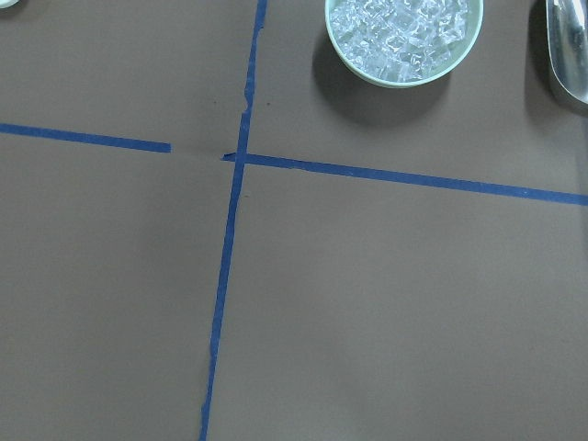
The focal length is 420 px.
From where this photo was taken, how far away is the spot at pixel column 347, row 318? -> 42.2 centimeters
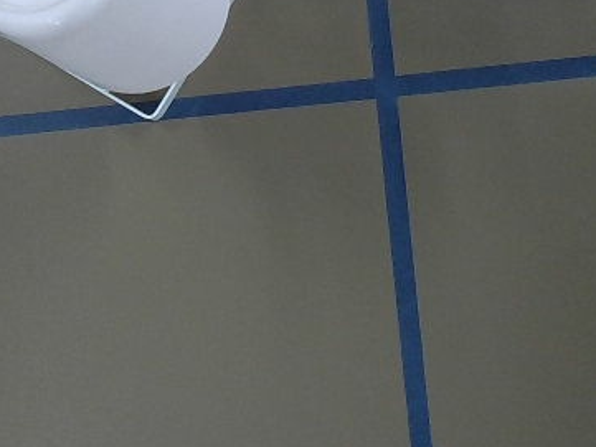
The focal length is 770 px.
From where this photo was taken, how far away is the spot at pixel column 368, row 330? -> 37.4 centimeters
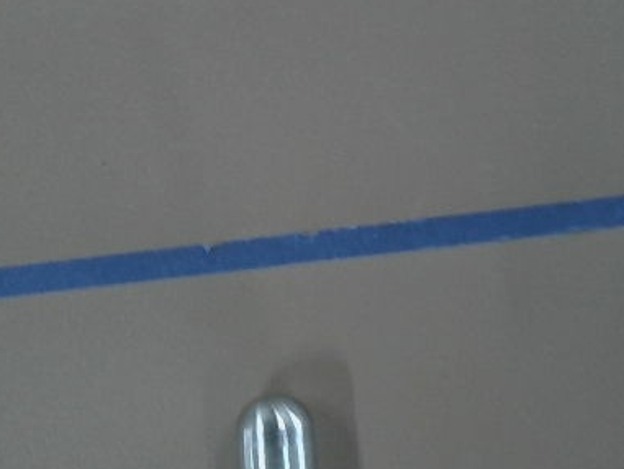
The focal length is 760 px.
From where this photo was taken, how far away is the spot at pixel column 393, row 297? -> 24.4 centimeters
